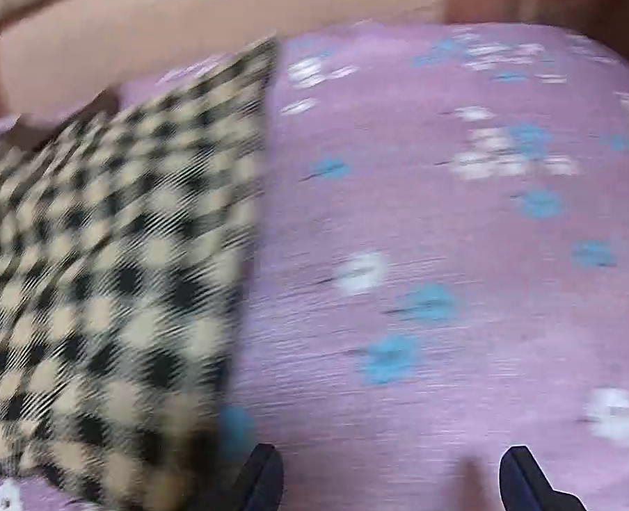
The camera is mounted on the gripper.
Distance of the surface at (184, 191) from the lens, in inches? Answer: 8 inches
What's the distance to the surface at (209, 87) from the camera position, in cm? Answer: 27 centimeters
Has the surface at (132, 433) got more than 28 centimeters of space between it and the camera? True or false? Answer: False
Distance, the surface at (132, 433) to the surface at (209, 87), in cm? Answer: 22 centimeters
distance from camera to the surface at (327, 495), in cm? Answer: 12 centimeters
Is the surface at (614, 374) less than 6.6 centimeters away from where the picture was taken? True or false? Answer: False
